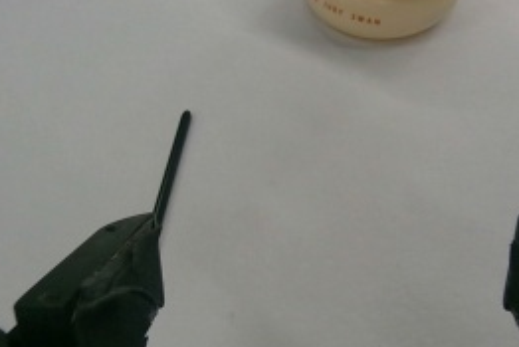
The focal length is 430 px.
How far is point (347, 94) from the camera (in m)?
0.252
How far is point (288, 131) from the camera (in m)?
0.241
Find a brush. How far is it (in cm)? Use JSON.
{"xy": [169, 173], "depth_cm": 23.0}
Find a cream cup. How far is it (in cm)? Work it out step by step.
Location: (383, 6)
Opposite edges: (313, 10), (450, 10)
Span in the image = 450 − 313 = 137 px
Actual span ≈ 8.3 cm
Distance from the camera = focal length × actual span / span in the image = 430 × 8.3 / 137 = 26.1 cm
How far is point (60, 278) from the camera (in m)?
0.070
